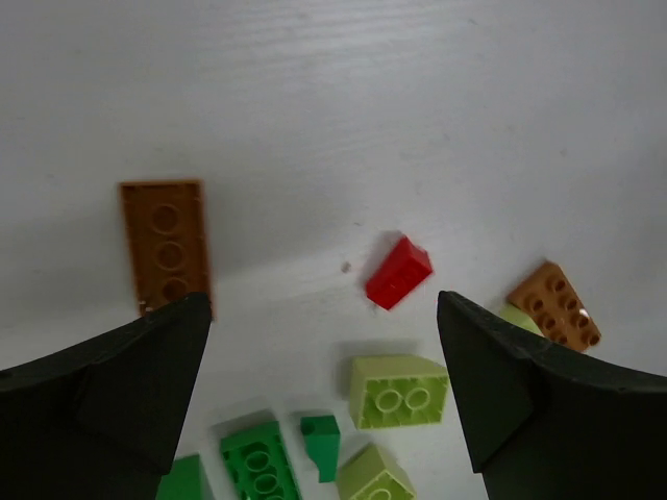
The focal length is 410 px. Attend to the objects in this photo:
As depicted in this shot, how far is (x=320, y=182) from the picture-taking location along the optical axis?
0.615 ft

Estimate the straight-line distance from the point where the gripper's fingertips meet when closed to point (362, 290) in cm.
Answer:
6.2

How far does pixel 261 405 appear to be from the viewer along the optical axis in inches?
8.45

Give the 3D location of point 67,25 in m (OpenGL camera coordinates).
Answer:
(-0.100, 0.085, -0.149)

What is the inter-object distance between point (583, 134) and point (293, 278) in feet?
0.55

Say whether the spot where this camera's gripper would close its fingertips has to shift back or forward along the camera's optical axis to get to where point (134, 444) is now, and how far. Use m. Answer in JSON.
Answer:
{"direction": "back", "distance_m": 0.054}

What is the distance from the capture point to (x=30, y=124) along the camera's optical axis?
0.510 feet

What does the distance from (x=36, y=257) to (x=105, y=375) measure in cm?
11.8

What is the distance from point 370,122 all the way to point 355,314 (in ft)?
0.31

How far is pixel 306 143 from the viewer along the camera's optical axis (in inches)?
7.14

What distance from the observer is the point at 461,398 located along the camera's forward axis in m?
0.12

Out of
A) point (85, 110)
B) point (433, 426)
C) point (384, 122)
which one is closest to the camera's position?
point (85, 110)

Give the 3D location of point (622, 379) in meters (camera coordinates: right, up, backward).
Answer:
(0.047, -0.020, -0.066)

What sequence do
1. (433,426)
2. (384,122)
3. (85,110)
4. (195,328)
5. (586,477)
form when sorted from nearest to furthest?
(586,477) → (195,328) → (85,110) → (384,122) → (433,426)

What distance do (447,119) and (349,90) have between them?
0.05 meters

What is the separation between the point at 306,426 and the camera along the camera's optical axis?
22.1 centimetres

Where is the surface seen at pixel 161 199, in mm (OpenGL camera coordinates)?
(-72, 23, -166)

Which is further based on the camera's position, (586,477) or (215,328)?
(215,328)

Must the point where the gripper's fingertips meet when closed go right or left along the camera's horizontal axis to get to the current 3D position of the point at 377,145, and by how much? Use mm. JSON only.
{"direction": "right", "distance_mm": 25}

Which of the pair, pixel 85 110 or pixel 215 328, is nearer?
pixel 85 110

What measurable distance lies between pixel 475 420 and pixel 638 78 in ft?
0.68

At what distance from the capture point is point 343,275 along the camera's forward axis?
0.669 feet

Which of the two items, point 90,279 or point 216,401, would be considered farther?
point 216,401

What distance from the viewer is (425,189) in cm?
20.0

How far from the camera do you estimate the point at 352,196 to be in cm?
19.3

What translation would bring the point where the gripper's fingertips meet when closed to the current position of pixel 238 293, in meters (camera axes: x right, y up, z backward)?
(-0.041, -0.002, -0.044)

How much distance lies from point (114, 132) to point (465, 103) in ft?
0.51
